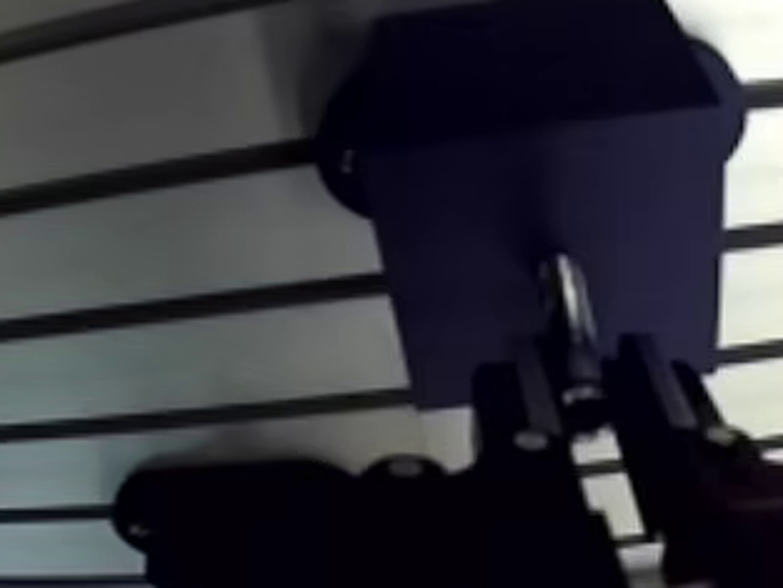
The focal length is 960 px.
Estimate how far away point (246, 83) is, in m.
0.257
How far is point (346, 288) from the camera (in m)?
0.305
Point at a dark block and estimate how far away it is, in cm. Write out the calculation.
Location: (539, 118)
Edges: (371, 218), (722, 168)
Apparent size = sqrt((722 - 371)^2 + (218 - 168)^2) = 355 px
True size: about 7.4 cm
Depth = focal length * true size / apparent size = 960 * 7.4 / 355 = 20.0 cm
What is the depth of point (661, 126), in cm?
18.6
